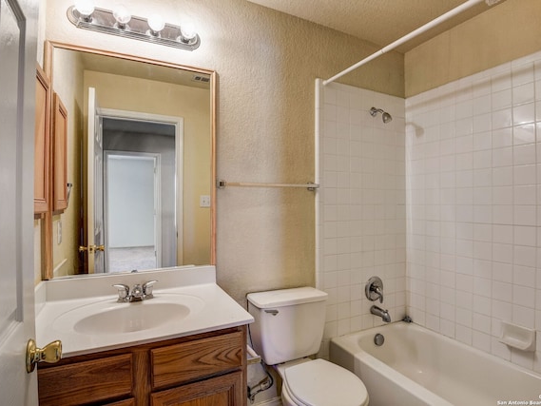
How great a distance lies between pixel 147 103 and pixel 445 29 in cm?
193

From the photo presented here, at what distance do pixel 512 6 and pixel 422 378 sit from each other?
2.28 meters

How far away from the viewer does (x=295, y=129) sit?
1.93 m

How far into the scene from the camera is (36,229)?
125 cm

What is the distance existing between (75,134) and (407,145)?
213 cm

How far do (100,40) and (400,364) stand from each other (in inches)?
102

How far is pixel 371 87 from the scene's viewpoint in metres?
2.22

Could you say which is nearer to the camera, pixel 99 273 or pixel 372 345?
pixel 99 273

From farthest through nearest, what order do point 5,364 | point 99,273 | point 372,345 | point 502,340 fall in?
point 372,345, point 502,340, point 99,273, point 5,364

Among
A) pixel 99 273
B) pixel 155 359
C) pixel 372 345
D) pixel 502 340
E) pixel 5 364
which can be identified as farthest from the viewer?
pixel 372 345

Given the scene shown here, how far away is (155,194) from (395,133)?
1.73 meters

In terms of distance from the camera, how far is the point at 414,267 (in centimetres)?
230

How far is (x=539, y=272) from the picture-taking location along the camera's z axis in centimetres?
162

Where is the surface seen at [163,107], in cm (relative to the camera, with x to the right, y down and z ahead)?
(-55, -48, 162)

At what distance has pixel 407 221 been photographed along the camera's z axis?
2.36m

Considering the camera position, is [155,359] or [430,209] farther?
[430,209]

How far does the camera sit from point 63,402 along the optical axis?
975 mm

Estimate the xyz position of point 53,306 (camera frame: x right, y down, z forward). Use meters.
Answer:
(-0.90, 0.43, 1.33)

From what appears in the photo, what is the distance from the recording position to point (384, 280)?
7.39 ft

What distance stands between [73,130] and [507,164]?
7.38 ft

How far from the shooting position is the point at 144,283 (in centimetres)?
149

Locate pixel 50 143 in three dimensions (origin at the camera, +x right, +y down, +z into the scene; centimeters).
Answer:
(-91, -25, 133)
